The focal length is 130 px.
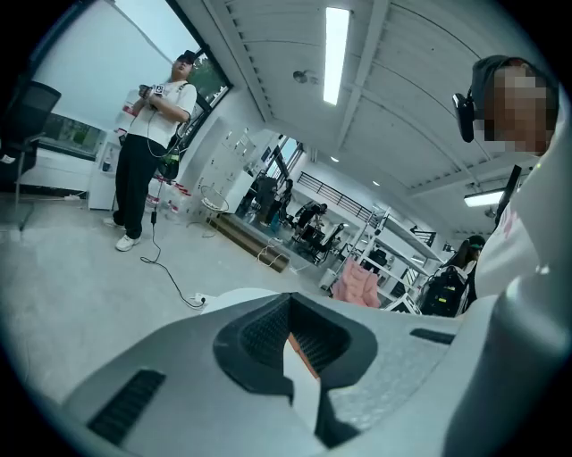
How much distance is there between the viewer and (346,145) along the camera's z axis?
2.655 meters

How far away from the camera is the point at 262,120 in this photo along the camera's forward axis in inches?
114.72

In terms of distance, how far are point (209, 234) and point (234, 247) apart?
504 millimetres

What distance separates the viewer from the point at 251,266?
203.8cm

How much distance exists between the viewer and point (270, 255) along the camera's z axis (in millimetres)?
2543

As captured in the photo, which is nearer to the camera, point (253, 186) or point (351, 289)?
point (351, 289)

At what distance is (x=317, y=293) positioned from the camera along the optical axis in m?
2.350

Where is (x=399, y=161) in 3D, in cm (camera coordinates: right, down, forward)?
(215.7, -127.2, 203.8)

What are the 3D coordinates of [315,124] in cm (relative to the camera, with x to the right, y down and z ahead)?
(58.9, -223.6, 252.0)

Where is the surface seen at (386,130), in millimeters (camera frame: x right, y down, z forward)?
(1598, -1572, 1649)

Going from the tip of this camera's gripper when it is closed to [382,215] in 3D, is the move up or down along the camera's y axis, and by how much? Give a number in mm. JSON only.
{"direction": "up", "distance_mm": 262}

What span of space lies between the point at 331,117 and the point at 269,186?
107.58 inches

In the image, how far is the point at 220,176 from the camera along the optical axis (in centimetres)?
226.4

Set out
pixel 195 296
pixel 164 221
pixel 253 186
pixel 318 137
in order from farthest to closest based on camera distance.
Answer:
pixel 253 186 > pixel 318 137 > pixel 164 221 > pixel 195 296

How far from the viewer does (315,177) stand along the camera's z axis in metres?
6.928

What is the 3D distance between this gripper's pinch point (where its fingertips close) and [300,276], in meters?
2.787

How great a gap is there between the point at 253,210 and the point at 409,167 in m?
4.788

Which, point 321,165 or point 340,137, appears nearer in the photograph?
point 340,137

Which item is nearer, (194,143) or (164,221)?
(164,221)

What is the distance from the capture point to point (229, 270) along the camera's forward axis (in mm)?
1612

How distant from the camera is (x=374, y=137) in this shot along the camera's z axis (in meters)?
1.939

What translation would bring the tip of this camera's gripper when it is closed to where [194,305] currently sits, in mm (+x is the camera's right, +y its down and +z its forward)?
(-779, 597, 765)

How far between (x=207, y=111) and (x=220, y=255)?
103.24 inches

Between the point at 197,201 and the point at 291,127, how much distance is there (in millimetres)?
2783

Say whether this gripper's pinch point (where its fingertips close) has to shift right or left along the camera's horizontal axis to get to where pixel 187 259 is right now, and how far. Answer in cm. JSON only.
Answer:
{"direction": "left", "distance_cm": 117.4}

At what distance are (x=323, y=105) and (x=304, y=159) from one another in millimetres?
5371

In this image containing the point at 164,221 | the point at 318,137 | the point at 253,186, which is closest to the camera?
the point at 164,221
